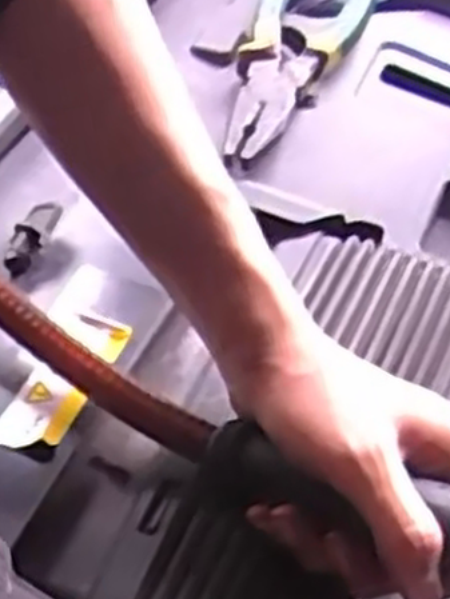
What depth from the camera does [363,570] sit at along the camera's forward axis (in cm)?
37.1

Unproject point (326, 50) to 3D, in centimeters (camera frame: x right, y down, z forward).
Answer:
(5.5, -13.9, 59.2)

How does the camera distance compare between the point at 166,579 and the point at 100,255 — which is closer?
the point at 166,579

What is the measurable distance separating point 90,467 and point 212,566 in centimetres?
7.4

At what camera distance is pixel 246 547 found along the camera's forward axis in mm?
397

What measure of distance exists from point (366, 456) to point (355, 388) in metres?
0.03

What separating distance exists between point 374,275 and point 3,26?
0.21 meters

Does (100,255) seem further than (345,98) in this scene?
No

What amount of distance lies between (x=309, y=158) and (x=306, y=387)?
20.3 centimetres

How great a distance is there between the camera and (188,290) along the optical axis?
40.7 cm

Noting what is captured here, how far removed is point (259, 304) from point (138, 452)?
0.09m

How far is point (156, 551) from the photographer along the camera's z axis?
0.41 m

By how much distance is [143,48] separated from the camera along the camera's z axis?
0.41m

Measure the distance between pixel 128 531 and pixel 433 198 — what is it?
0.821 ft

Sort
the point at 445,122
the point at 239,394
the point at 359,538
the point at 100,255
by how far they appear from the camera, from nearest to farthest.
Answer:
1. the point at 359,538
2. the point at 239,394
3. the point at 100,255
4. the point at 445,122

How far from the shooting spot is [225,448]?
40.5cm

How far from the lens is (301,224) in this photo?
52.5cm

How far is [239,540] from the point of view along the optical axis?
399 mm

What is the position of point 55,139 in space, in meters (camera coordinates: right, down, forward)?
(-0.069, -0.065, 0.417)

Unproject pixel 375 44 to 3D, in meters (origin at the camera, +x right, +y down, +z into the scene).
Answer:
(0.085, -0.145, 0.611)

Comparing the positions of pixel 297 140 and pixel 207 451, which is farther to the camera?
pixel 297 140

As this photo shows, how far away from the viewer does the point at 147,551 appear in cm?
40.6

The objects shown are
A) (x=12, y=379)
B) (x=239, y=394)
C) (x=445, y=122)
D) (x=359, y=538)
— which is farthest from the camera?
(x=445, y=122)
